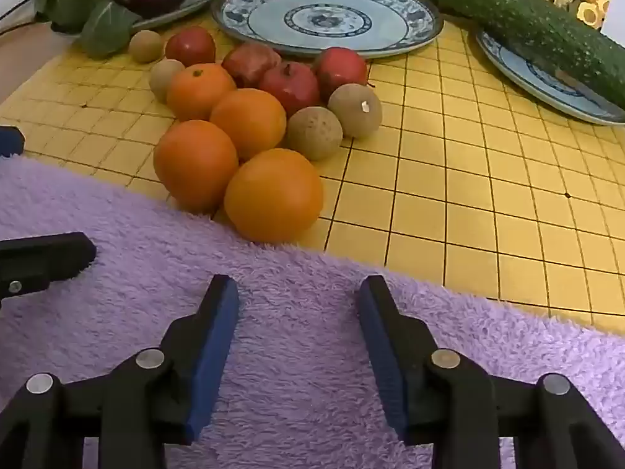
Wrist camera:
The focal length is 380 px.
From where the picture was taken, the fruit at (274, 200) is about 12.9 centimetres away.
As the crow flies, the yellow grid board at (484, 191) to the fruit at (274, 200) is 10.3 centimetres.
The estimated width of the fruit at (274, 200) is 3.6 centimetres.
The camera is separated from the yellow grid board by 16.7 centimetres.
